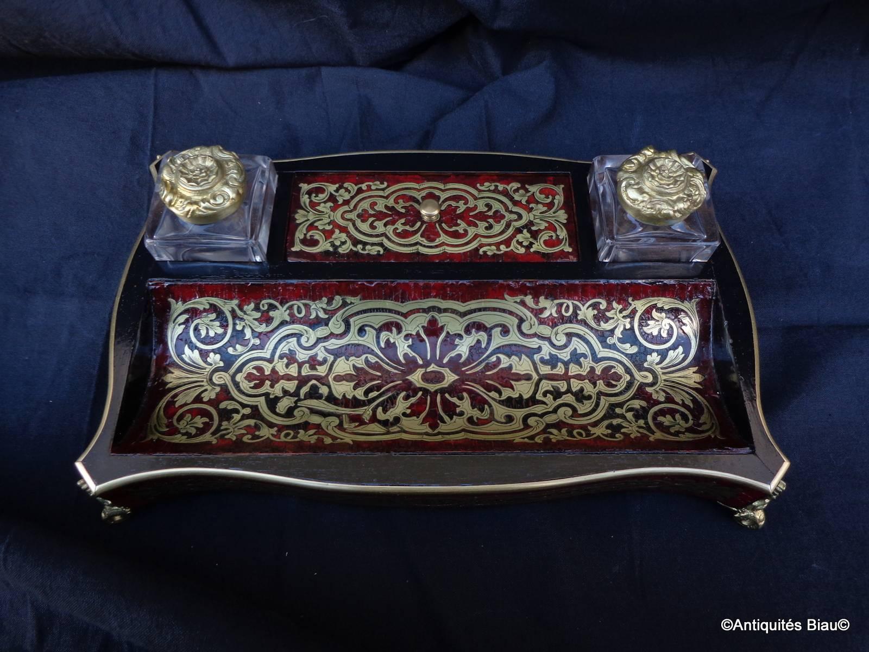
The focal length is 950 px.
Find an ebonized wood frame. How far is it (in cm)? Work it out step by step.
Position in the image: (436, 469)
Endpoints: (102, 376), (754, 386)
Size in pixels = √((754 − 102)² + (386 − 376)²) = 652 px
Physical size ≈ 32.8 cm
Depth = focal length × physical size ÷ size in pixels = 950 × 32.8 ÷ 652 = 47.8 cm
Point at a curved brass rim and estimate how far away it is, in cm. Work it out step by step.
Position in the image: (415, 489)
Endpoints: (91, 443), (774, 443)
Size in pixels = 774 − 91 = 683 px
Physical size ≈ 33.2 cm
Depth = focal length × physical size ÷ size in pixels = 950 × 33.2 ÷ 683 = 46.2 cm
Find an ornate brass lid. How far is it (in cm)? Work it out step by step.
Position in the image: (660, 187)
Endpoints: (616, 178), (706, 195)
Size in pixels = √((706 − 616)² + (195 − 178)²) = 92 px
Physical size ≈ 4.9 cm
Depth = focal length × physical size ÷ size in pixels = 950 × 4.9 ÷ 92 = 50.6 cm
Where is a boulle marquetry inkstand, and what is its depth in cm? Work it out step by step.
Position in the image: (432, 334)
Endpoints: (108, 334), (755, 334)
Size in pixels = 755 − 108 = 647 px
Physical size ≈ 35.6 cm
Depth = focal length × physical size ÷ size in pixels = 950 × 35.6 ÷ 647 = 52.3 cm
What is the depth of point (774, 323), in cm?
59.9
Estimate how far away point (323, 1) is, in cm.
65.4
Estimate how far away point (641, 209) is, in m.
0.507
